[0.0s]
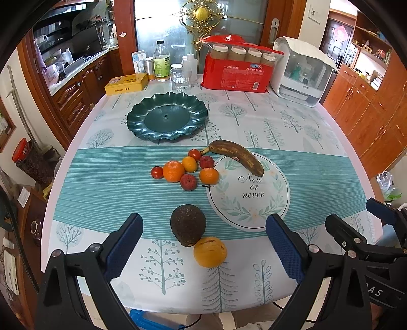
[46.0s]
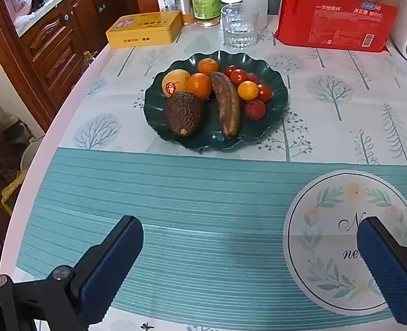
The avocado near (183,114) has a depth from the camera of 357 millimetres.
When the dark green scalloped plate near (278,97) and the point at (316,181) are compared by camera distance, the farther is the dark green scalloped plate near (278,97).
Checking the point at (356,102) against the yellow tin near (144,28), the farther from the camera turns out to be the yellow tin near (144,28).
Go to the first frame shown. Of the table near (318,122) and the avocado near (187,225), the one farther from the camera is the table.
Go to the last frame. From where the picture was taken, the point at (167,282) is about 285 millimetres away.
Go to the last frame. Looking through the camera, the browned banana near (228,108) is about 374 millimetres away.
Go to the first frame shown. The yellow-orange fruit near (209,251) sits 214 millimetres from the camera.
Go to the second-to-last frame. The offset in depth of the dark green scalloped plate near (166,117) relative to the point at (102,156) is 84 millimetres.
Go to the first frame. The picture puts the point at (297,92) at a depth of 550 millimetres.
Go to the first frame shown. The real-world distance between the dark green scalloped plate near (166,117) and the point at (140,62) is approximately 419 millimetres.
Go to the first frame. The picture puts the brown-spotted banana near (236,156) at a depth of 358 millimetres.
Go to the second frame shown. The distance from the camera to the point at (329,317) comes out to 233 millimetres.
